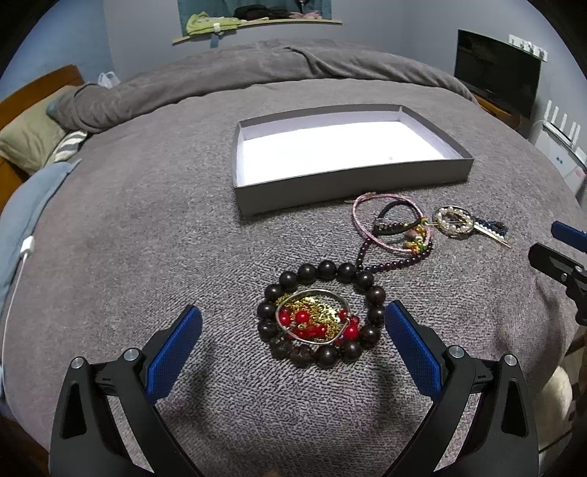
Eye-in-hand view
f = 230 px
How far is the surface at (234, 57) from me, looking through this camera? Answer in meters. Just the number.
0.596
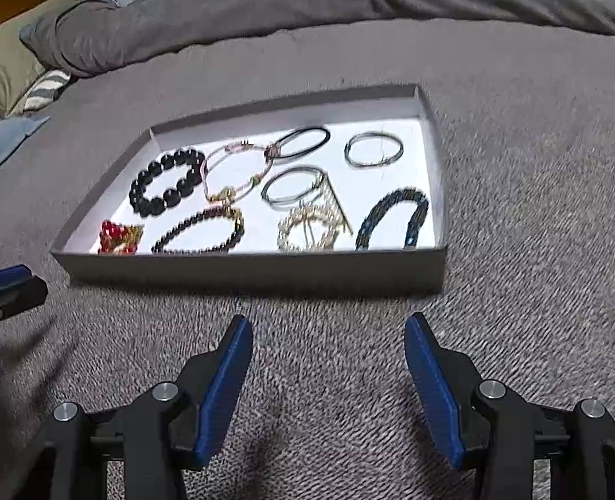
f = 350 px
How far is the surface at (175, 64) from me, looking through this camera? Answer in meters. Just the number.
0.624
